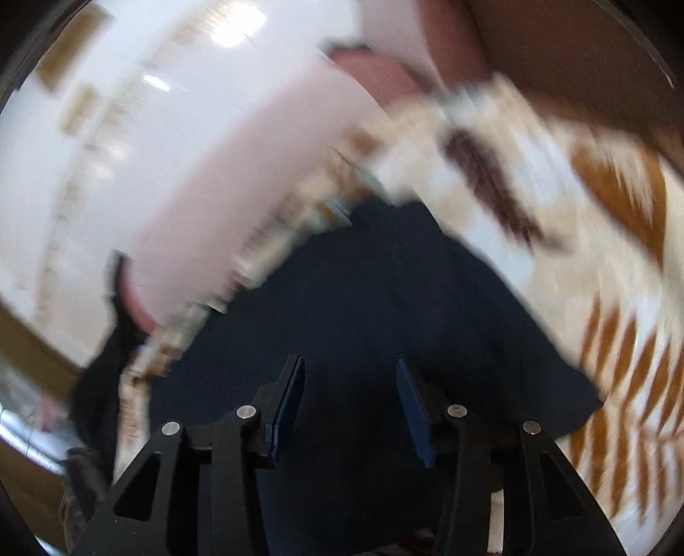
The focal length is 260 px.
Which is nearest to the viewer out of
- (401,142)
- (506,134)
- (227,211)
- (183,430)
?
(183,430)

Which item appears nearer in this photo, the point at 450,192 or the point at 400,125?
the point at 450,192

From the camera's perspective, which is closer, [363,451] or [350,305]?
[363,451]

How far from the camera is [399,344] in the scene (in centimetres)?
15.9

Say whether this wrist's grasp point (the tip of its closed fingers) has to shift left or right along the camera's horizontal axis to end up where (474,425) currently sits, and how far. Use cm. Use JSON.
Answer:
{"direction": "right", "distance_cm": 3.8}

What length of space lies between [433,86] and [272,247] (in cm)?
41.1

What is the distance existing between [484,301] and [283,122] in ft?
1.359

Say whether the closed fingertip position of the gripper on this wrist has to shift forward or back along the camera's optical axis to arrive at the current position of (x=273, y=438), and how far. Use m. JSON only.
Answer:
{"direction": "back", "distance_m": 0.063}

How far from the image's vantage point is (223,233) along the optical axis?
0.426m

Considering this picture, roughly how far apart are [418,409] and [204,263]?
475 millimetres

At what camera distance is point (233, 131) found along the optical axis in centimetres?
38.7

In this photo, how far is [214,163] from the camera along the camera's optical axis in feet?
1.300

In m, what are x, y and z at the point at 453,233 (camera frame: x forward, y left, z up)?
(0.233, -0.104, 0.054)

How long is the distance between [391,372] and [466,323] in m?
0.055

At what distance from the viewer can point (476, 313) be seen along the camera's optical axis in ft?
0.479

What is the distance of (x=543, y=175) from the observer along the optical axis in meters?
0.188

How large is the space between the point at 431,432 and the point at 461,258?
13.7 centimetres

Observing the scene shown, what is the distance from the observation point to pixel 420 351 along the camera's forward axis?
0.150m

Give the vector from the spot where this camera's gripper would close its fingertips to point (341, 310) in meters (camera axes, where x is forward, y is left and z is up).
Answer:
(0.068, 0.004, 0.021)

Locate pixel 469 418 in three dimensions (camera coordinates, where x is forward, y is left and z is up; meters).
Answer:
(0.068, -0.039, -0.041)

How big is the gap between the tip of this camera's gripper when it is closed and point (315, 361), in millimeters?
58

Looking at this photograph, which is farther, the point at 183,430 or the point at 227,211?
the point at 227,211

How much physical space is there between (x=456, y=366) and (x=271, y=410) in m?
0.104

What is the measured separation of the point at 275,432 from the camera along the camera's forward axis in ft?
0.223

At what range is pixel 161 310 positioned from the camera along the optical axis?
1.557 feet

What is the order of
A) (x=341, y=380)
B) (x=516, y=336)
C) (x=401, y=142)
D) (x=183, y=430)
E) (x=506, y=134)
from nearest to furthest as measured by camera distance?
1. (x=183, y=430)
2. (x=516, y=336)
3. (x=341, y=380)
4. (x=506, y=134)
5. (x=401, y=142)

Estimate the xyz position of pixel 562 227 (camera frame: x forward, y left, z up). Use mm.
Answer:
(159, -183, 52)
